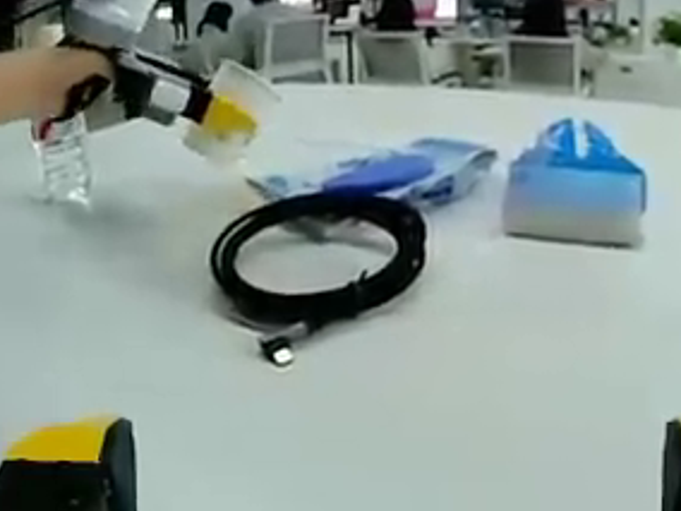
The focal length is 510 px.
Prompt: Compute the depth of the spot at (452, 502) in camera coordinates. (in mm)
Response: 156

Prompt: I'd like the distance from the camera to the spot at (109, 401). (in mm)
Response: 210

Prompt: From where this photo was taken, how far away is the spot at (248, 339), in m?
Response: 0.256

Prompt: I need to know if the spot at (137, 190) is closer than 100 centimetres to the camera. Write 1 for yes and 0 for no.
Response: 1

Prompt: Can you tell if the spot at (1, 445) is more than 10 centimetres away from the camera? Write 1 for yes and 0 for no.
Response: 1

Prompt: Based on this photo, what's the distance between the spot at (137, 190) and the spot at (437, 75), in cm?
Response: 203.1

